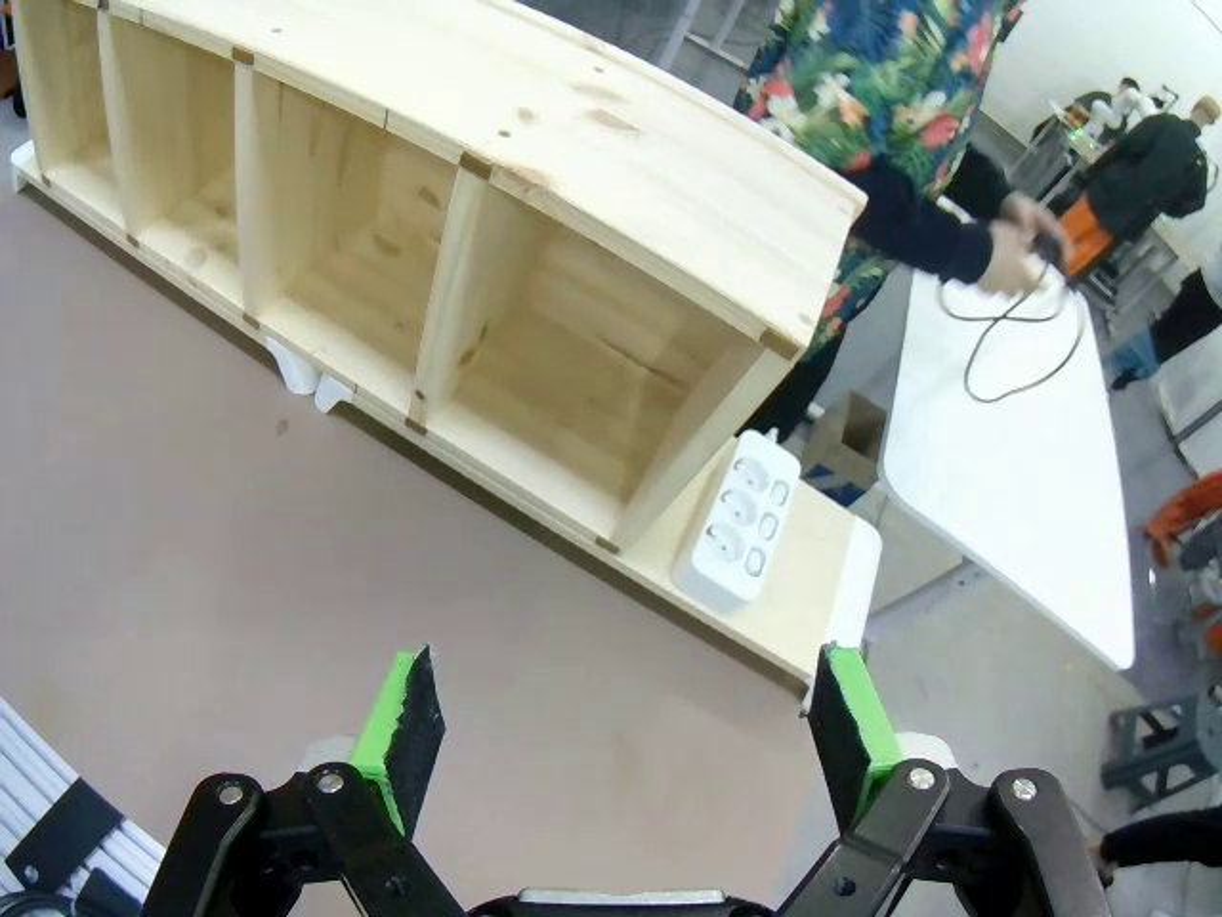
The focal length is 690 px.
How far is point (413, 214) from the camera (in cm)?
63.2
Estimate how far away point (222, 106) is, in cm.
54.9
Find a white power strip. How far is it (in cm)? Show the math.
Location: (722, 562)
Endpoints: (707, 506), (777, 542)
Size in the image = √((777 - 707)² + (542 - 506)²) = 79 px
Actual size ≈ 7.2 cm
Distance from the camera = focal length × actual size / size in the image = 690 × 7.2 / 79 = 62.9 cm
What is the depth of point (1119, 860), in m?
1.552
